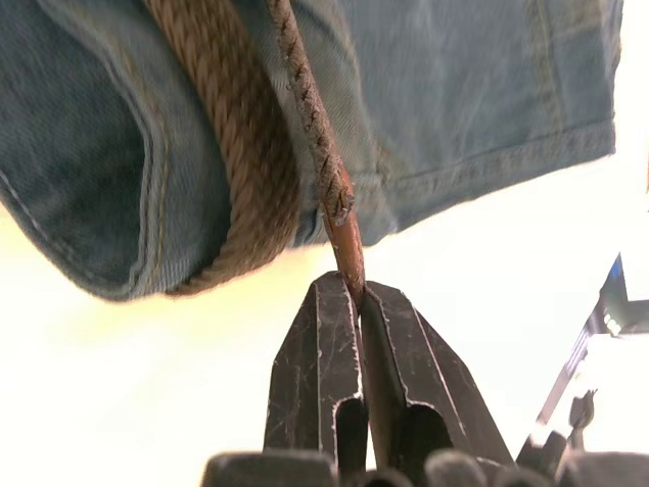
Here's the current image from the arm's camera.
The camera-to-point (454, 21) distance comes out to 7.4 inches.
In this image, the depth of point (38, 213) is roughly 3.9 inches.
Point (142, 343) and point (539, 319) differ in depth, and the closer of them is point (142, 343).
